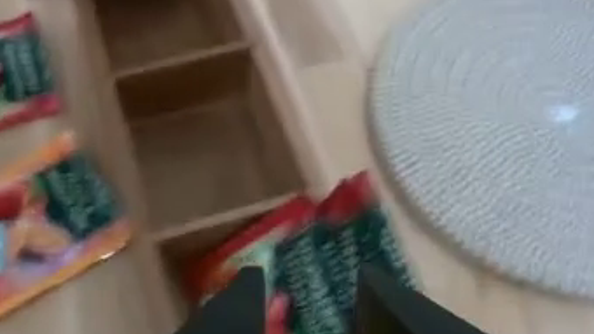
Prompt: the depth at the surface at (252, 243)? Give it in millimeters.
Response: 215 millimeters

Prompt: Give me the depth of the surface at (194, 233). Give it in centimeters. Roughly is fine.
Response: 21 centimeters

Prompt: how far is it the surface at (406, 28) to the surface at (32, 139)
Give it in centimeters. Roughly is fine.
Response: 21 centimeters

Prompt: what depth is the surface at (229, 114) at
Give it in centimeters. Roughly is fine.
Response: 28 centimeters

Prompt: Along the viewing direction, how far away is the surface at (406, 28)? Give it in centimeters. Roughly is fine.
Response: 33 centimeters

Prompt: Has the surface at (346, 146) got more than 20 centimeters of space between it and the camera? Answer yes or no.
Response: Yes

